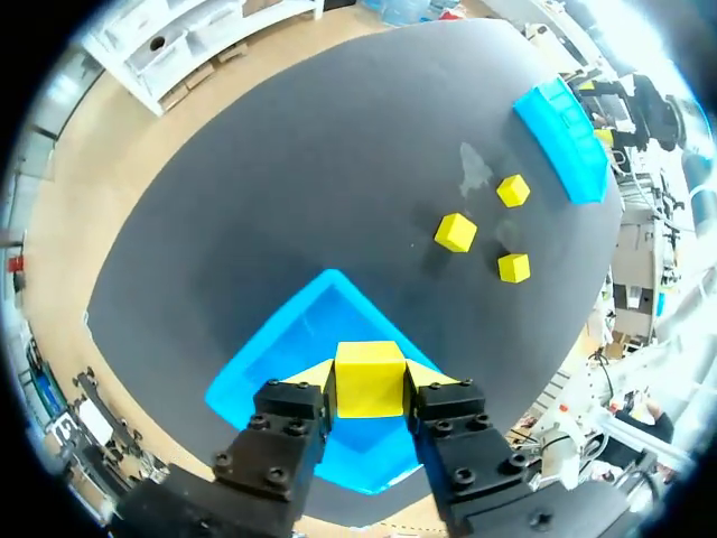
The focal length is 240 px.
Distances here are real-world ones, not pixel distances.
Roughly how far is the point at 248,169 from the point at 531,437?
34.92 inches

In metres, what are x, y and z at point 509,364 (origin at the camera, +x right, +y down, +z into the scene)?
(0.216, 0.141, 0.299)

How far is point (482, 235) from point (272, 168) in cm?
25.2

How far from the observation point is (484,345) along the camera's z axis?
282 mm

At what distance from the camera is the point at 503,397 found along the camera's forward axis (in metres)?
0.306

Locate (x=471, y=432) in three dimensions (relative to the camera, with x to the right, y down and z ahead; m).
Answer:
(0.033, 0.051, 0.059)

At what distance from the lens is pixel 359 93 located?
22.1 centimetres

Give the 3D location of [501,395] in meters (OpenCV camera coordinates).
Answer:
(0.215, 0.197, 0.303)

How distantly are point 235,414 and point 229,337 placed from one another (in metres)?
0.080

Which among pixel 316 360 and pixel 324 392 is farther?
pixel 316 360

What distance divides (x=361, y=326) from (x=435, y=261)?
0.352 feet

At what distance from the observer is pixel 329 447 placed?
22.9 cm

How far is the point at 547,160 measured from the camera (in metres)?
0.294

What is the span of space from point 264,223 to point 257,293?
6.8 centimetres

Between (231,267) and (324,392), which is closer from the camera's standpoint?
(324,392)

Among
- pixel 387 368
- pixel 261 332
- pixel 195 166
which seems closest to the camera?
pixel 387 368

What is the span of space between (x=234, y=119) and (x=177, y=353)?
0.274m

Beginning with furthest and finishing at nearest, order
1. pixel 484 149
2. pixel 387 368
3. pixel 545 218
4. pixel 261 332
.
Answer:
pixel 545 218 → pixel 484 149 → pixel 261 332 → pixel 387 368

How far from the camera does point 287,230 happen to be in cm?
21.6

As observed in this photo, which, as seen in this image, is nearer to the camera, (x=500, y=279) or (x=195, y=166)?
(x=195, y=166)

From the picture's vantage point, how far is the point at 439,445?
0.055 meters

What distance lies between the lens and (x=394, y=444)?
9.71 inches

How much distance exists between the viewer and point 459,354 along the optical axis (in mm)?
273
